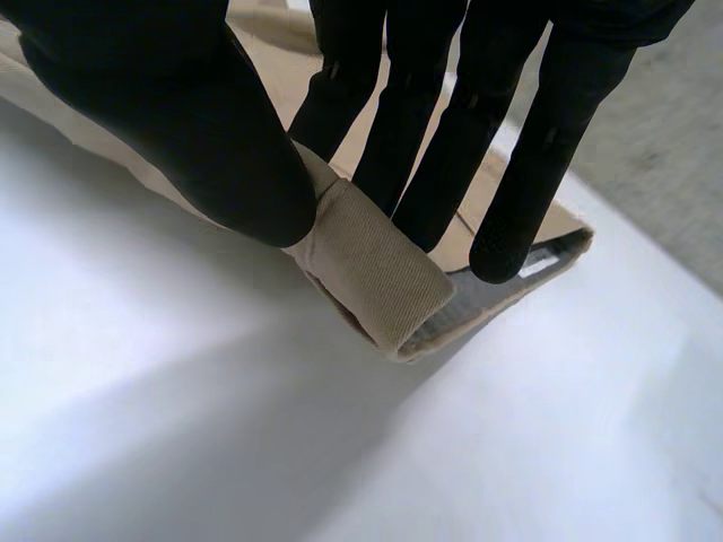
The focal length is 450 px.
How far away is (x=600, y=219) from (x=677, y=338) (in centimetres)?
20.1

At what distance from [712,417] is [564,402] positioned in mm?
157

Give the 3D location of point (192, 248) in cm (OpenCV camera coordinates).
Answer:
(-8.1, -0.9, 21.9)

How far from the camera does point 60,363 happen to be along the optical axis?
0.523ft

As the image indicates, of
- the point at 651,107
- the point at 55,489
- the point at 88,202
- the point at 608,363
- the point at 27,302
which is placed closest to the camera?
the point at 55,489

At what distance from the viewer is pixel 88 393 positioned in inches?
6.16

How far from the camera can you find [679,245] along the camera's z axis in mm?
567

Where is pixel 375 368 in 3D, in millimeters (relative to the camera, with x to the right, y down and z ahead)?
(9, 50, 218)

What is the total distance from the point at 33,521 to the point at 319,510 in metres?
0.088

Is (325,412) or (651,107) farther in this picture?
(651,107)

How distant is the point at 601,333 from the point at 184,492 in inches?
12.36

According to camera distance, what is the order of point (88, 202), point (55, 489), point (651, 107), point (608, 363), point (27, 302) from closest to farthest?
point (55, 489) → point (27, 302) → point (88, 202) → point (608, 363) → point (651, 107)

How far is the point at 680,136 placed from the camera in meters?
0.539

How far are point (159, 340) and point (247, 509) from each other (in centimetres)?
7.4

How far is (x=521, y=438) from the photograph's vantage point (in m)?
0.229

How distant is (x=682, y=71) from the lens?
52.1cm

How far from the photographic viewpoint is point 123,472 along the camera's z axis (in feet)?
0.473

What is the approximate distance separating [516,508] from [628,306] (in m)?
0.271

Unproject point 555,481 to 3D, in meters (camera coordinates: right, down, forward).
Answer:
(0.099, 0.107, 0.221)

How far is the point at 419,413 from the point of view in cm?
21.1

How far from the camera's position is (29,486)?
13.2 cm

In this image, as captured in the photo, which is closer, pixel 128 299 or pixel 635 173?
pixel 128 299

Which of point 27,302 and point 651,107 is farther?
point 651,107
